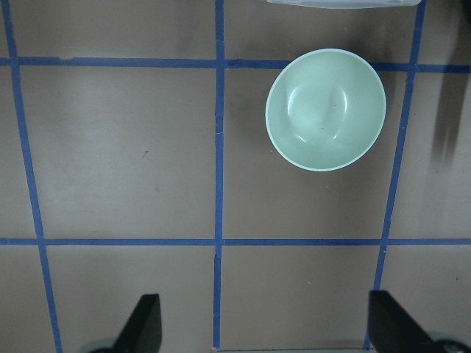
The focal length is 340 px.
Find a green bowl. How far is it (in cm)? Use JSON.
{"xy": [326, 109], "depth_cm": 43.3}
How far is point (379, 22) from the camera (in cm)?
40.9
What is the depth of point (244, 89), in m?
0.427
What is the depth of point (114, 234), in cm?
47.8
